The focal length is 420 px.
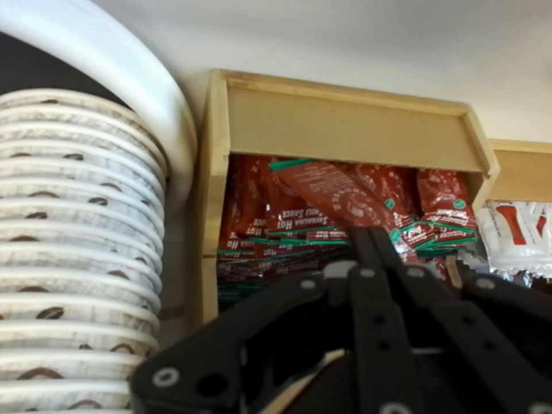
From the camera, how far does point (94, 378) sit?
14.4 centimetres

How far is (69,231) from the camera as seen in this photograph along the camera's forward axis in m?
0.160

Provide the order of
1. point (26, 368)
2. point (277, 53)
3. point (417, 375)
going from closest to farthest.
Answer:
point (417, 375), point (26, 368), point (277, 53)

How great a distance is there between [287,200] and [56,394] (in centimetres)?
12.4

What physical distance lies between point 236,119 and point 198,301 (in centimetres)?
9.8

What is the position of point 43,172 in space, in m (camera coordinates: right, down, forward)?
(-0.091, -0.014, 0.169)

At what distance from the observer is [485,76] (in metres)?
0.242

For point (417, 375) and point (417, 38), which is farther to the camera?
point (417, 38)

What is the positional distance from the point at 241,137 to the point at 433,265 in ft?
0.492

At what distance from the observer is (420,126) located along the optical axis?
24.4 centimetres

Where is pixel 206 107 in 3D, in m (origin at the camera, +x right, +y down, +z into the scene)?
(-0.037, -0.053, 0.226)

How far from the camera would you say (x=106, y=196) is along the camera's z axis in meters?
0.175

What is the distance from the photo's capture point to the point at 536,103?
26.7 centimetres

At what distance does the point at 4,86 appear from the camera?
0.184 metres

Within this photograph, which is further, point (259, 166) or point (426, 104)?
point (426, 104)

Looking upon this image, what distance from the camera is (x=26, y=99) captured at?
7.34 inches

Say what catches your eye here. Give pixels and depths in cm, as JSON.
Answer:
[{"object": "red sachet", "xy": [340, 198], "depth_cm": 21.2}]

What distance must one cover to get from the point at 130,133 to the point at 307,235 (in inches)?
3.87
